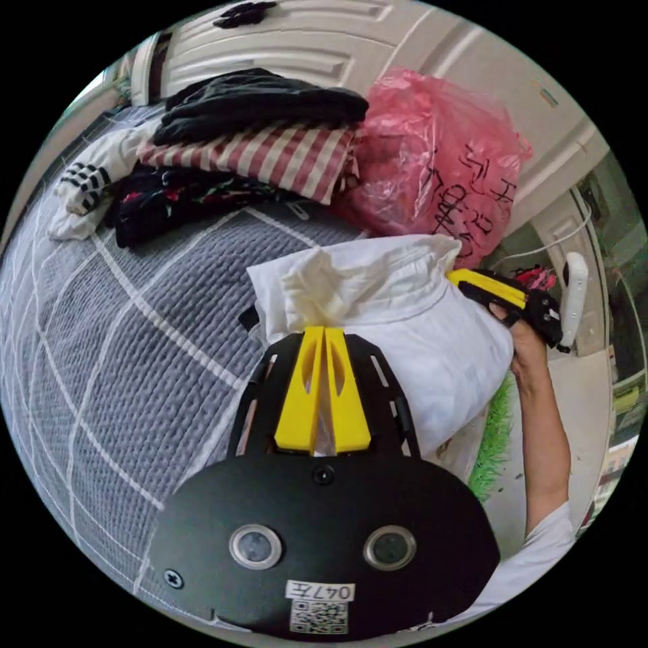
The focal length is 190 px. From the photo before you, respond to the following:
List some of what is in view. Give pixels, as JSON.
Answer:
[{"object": "grey quilted bedspread", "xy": [136, 337]}]

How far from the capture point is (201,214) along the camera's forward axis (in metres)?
0.239
